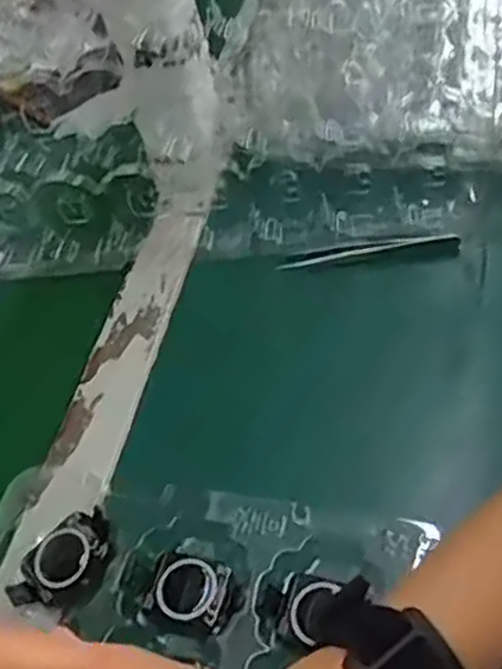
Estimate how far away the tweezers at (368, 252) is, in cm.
47.6
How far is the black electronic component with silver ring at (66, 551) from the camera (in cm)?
35.4
